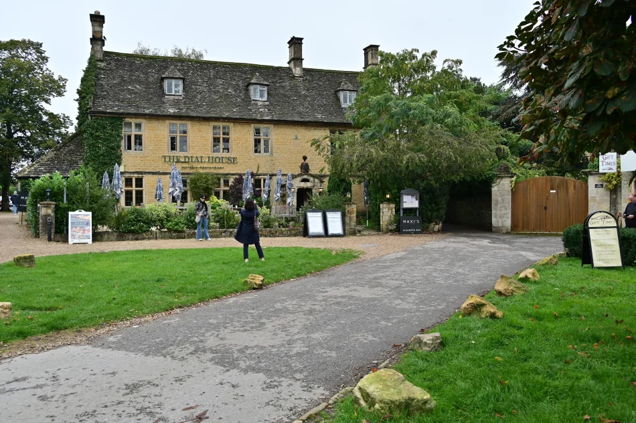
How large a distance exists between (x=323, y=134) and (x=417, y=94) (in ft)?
26.3

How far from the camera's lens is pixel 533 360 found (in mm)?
4785

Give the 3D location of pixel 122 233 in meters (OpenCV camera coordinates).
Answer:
(-7.25, 0.83, 18.39)

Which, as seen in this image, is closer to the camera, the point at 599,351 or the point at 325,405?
the point at 325,405

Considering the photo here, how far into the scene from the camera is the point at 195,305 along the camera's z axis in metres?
8.32

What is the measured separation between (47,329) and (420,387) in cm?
515

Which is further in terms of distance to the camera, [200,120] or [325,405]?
[200,120]

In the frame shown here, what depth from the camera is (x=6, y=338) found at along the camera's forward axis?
20.4 ft

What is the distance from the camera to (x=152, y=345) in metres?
5.99

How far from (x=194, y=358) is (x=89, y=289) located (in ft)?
14.6

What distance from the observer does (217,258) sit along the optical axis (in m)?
12.9

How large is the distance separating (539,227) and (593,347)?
18473 millimetres

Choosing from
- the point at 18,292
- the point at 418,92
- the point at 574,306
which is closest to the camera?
the point at 574,306

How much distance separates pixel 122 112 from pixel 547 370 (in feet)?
91.3

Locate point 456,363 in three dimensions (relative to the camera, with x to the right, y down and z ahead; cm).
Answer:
(134, 146, 478)

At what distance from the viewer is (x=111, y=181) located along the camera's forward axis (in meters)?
29.2

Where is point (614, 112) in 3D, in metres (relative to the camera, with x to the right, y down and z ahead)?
(2.49, -0.83, 4.15)

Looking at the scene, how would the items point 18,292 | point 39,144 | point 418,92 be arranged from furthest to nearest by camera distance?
point 39,144, point 418,92, point 18,292

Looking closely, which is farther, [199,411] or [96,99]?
[96,99]

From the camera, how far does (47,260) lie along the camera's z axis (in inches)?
494

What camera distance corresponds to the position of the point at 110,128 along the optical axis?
91.8 ft

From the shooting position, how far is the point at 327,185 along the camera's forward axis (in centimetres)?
3069

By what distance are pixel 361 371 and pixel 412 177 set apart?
56.8 ft
